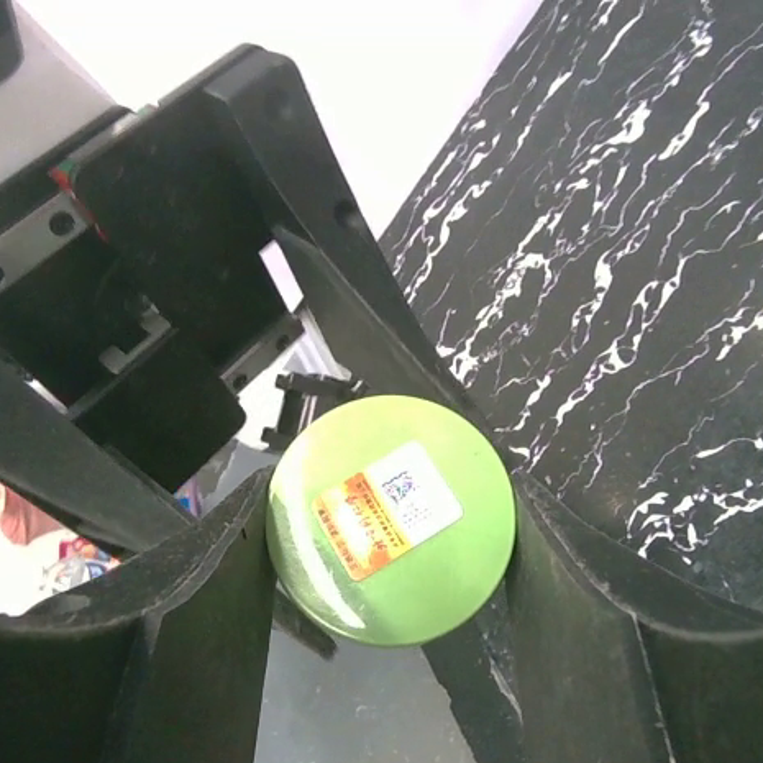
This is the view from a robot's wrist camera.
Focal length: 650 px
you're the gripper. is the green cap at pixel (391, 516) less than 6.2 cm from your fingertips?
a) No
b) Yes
b
